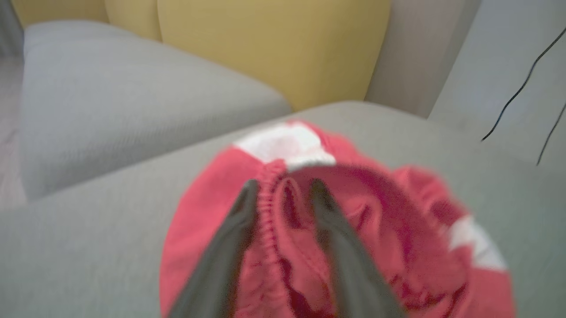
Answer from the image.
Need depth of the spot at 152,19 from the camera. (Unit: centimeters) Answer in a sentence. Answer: The spot at 152,19 sits 117.1 cm from the camera.
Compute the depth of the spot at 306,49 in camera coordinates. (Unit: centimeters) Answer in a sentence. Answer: Seen from the camera, the spot at 306,49 lies at a depth of 57.0 cm.
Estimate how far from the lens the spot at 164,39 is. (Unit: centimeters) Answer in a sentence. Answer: From where the picture was taken, the spot at 164,39 is about 115.7 cm away.
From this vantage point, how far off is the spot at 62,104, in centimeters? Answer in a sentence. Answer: The spot at 62,104 is at a depth of 37.7 cm.
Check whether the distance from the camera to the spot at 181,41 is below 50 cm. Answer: no
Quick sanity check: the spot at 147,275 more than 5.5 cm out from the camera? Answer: yes
